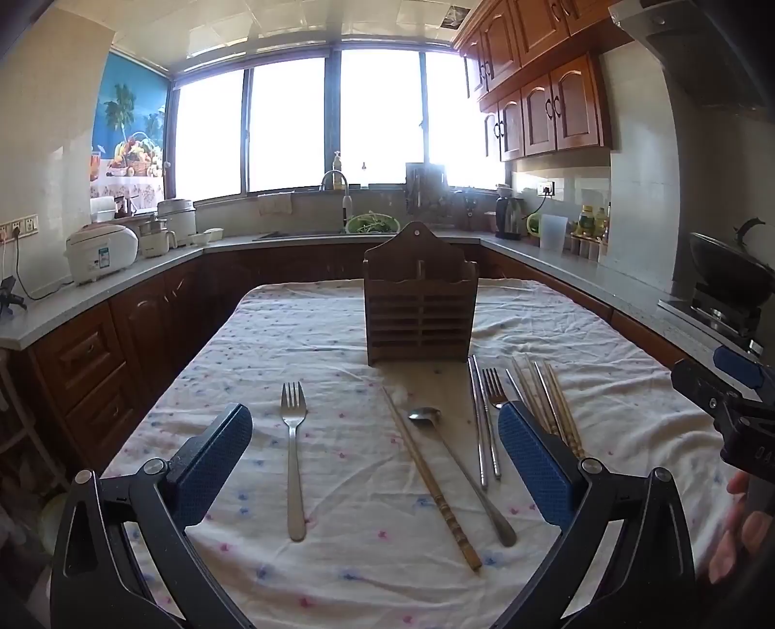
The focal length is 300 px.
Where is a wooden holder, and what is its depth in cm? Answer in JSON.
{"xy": [412, 285], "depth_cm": 36.3}
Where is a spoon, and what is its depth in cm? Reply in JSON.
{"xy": [421, 415], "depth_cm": 29.7}
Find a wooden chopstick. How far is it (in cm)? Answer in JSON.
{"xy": [464, 545], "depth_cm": 15.8}
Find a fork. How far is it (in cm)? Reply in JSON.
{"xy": [291, 405], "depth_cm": 31.2}
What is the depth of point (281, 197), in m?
1.764
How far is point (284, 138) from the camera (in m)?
1.812
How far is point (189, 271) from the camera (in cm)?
123.4
